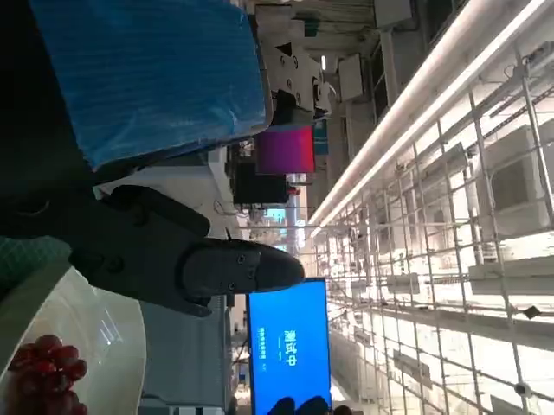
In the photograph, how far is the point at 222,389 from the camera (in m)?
0.910

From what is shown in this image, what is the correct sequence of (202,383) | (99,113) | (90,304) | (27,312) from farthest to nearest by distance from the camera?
(202,383), (90,304), (27,312), (99,113)

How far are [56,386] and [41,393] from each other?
0.011m

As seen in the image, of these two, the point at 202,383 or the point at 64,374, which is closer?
the point at 64,374

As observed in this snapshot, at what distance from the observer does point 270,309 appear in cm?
124.9

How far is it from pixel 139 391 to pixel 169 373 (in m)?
0.596

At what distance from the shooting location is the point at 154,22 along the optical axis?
2.21 inches

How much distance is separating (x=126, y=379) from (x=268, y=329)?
87.4cm

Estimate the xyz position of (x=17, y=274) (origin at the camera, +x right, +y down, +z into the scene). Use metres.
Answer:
(-0.208, 0.053, 0.271)

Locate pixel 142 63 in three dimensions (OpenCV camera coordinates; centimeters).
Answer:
(-2.2, -2.4, 5.6)

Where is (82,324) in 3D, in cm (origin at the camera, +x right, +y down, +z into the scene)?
(-21.1, 12.6, 36.7)

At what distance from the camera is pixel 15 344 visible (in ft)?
0.687

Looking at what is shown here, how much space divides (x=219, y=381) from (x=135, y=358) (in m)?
0.566

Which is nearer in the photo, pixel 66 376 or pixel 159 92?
pixel 159 92

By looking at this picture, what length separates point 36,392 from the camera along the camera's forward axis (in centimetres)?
26.1

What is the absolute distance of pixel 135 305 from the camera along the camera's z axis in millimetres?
416

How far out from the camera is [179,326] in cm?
93.9

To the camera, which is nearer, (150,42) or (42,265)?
(150,42)

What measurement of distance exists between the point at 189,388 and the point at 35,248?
78.1cm

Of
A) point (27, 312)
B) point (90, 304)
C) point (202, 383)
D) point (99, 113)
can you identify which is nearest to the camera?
point (99, 113)

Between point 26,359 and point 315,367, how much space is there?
1124 mm

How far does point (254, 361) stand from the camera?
121.2 centimetres

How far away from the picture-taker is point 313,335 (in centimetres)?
124.9
